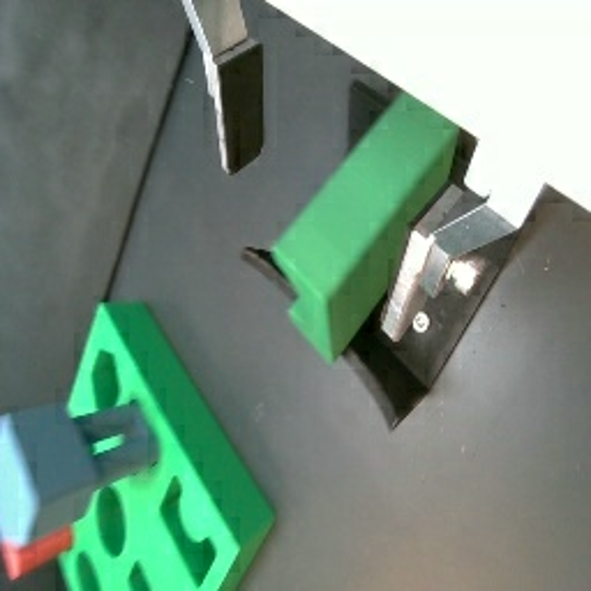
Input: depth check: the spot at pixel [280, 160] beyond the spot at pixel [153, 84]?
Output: no
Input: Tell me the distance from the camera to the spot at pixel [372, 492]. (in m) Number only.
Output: 0.261
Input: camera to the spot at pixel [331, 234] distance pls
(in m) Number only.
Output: 0.169
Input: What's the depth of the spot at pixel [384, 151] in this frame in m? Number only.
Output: 0.182
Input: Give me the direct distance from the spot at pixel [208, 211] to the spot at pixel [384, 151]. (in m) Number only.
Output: 0.211
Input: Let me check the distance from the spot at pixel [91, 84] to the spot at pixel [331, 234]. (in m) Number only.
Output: 0.319
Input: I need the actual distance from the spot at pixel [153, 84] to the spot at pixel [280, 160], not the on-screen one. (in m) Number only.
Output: 0.163
